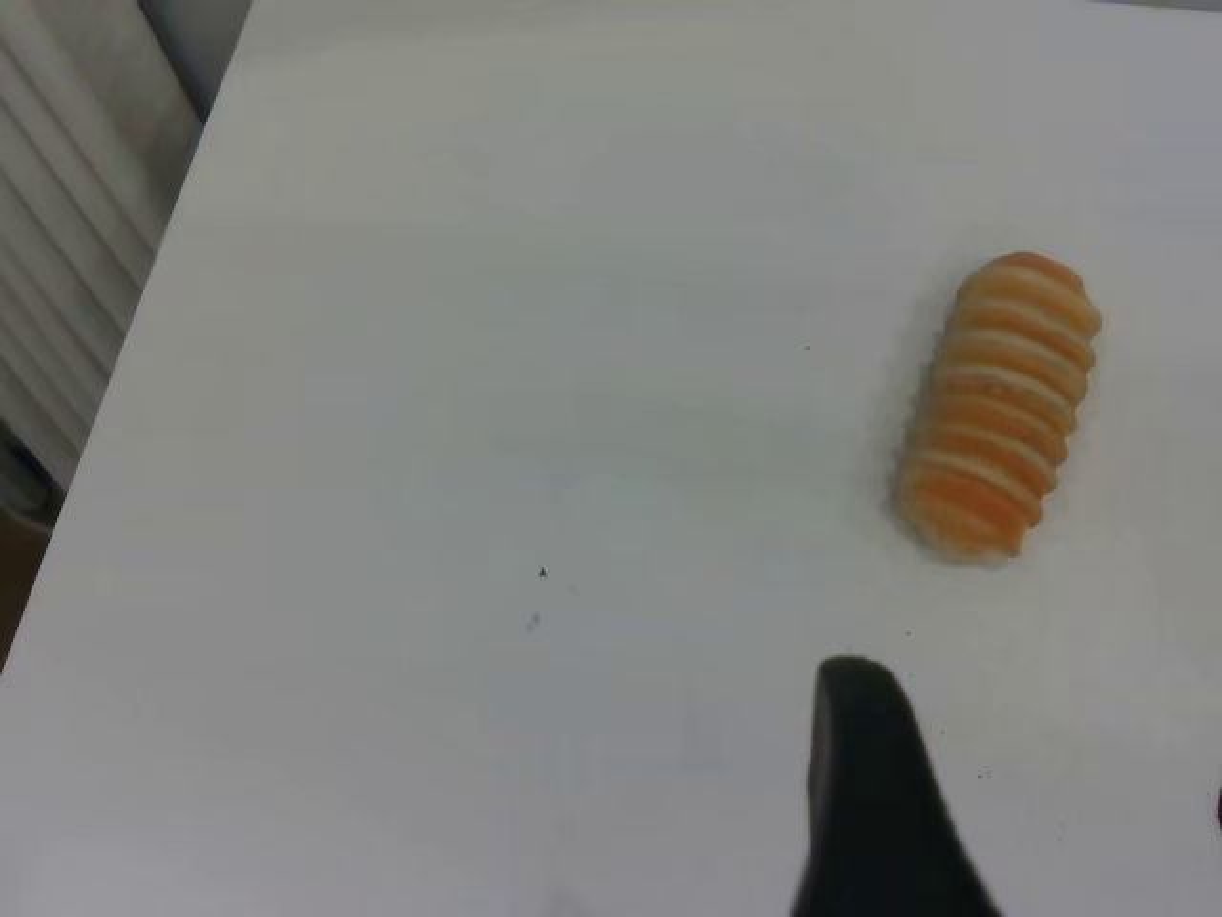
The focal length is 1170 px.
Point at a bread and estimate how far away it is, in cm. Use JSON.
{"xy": [997, 405], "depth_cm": 47.9}
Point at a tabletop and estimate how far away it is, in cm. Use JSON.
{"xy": [535, 383], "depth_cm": 53.8}
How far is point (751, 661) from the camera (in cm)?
47.9
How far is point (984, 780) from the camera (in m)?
0.457
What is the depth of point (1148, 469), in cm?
51.5
